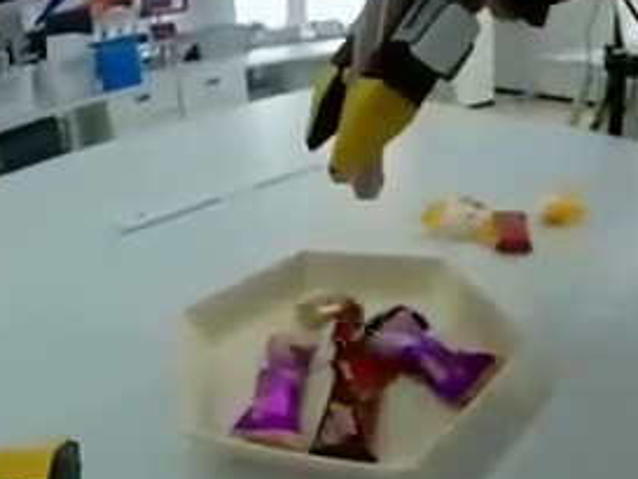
(1) Along the viewing direction, how far away is pixel (x=45, y=185)? (in m) Answer in a sentence.
Solution: The depth is 0.808 m.
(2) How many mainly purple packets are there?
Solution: There are two mainly purple packets.
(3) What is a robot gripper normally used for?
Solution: It is used for grasping and moving objects.
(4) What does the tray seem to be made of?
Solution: It seems to be made of plastic.
(5) What's the distance from my viewpoint to the red-wrapped candy seen at (x=349, y=344)? (in m) Tell me briefly.
Solution: About 0.298 m.
